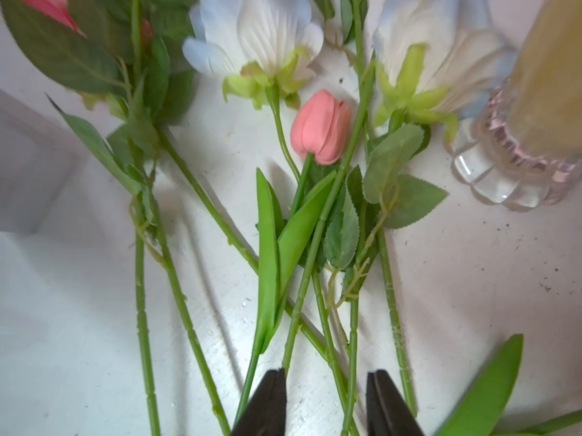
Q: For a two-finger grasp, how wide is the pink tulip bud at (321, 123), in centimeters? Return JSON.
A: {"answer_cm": 3.5}
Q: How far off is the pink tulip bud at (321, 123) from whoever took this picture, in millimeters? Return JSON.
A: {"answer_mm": 170}
